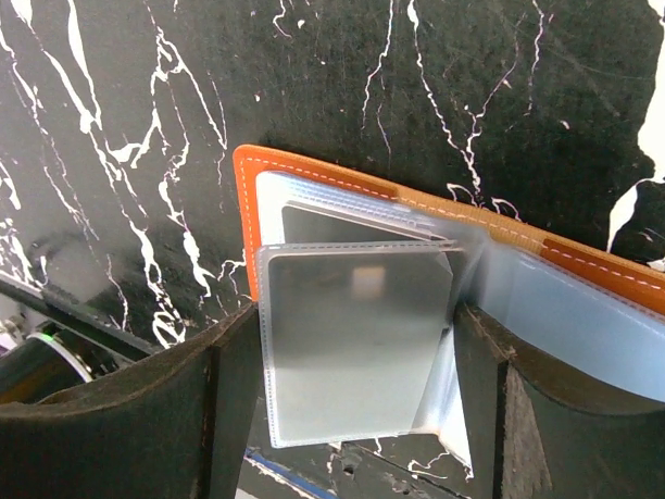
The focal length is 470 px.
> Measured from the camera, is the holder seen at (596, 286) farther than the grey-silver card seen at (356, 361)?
no
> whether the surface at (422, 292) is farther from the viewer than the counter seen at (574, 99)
yes
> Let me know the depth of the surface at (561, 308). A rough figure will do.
119 millimeters
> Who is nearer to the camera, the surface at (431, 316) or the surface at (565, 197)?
the surface at (565, 197)
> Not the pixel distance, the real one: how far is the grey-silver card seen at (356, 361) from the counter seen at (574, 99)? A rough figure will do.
93 millimeters
